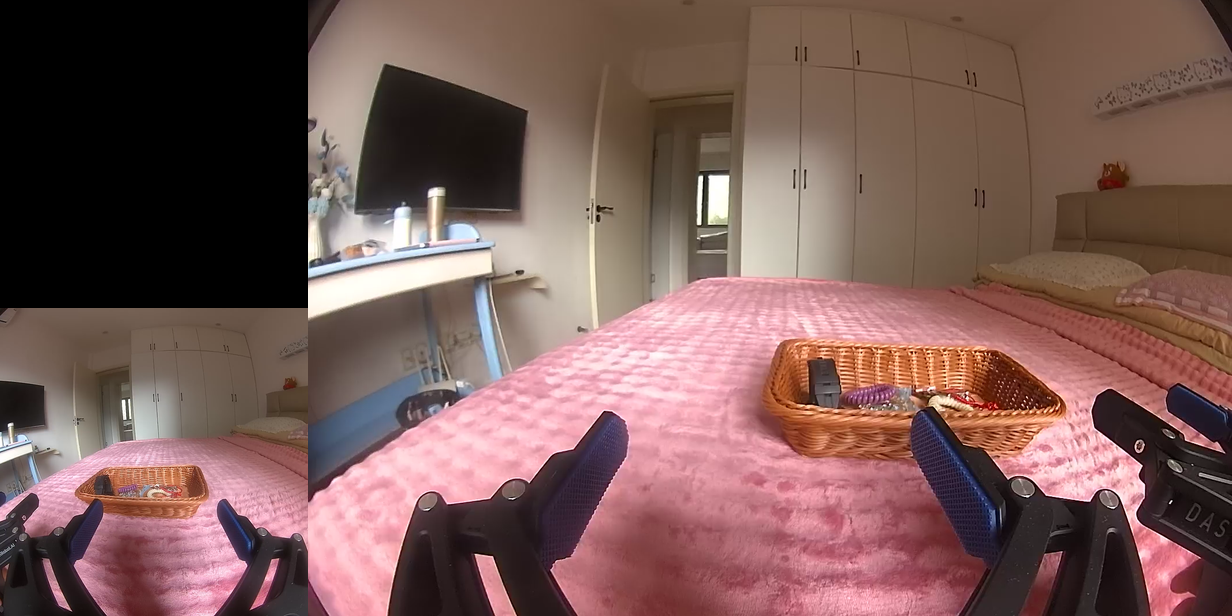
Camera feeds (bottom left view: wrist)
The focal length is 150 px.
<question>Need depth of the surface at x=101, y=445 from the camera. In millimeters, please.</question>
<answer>I'd say 3146 mm.</answer>
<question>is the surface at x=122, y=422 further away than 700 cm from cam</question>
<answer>No.</answer>
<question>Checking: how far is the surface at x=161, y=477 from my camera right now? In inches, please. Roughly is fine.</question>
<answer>Estimated at 17 in.</answer>
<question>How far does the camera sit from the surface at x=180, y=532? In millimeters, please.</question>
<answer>Roughly 238 mm.</answer>
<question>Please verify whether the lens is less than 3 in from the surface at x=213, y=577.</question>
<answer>No.</answer>
